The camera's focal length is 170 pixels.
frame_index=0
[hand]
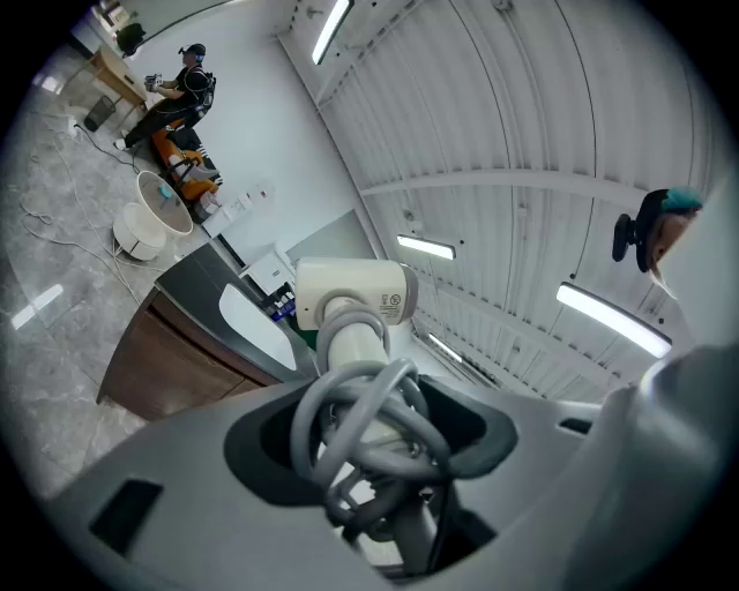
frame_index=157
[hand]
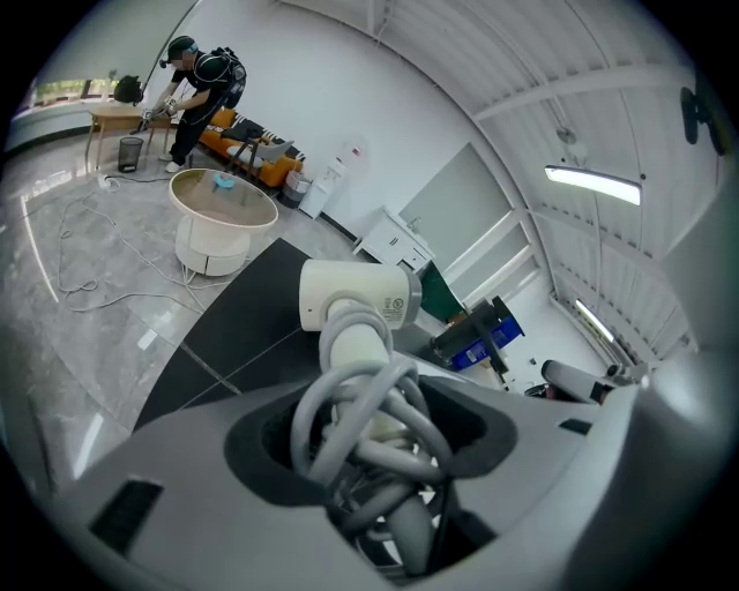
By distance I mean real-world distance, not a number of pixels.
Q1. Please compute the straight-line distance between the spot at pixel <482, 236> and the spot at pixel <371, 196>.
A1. 7.2 feet

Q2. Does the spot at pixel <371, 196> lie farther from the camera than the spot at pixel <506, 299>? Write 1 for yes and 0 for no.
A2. 0

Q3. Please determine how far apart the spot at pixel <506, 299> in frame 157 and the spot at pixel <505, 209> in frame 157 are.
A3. 7.0 feet

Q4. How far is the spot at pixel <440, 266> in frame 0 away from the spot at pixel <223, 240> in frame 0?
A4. 12.6 feet

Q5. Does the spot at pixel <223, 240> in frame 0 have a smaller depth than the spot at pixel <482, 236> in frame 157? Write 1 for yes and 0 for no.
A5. 1

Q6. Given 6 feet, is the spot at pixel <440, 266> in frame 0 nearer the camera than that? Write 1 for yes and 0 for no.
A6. 0

